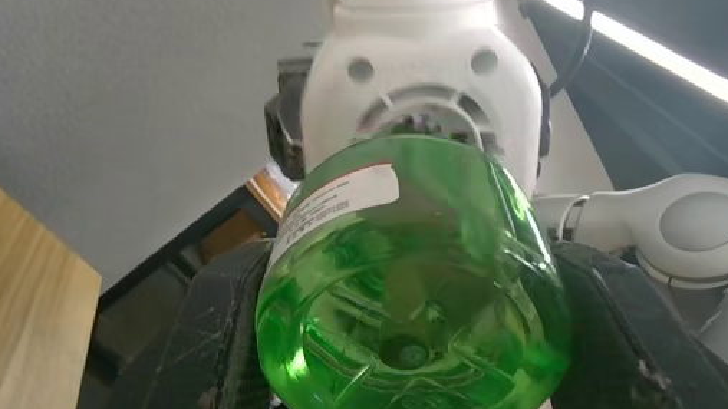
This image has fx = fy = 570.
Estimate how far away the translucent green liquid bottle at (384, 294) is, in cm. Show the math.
Real span ≈ 4.0 cm
Endpoints: (260, 294), (562, 294)
Span in pixels = 562 − 260 = 302 px
Distance = focal length × real span / span in pixels = 570 × 4.0 / 302 = 7.5 cm
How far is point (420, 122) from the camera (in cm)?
13.0
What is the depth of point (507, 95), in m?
0.131
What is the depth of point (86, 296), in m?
0.496
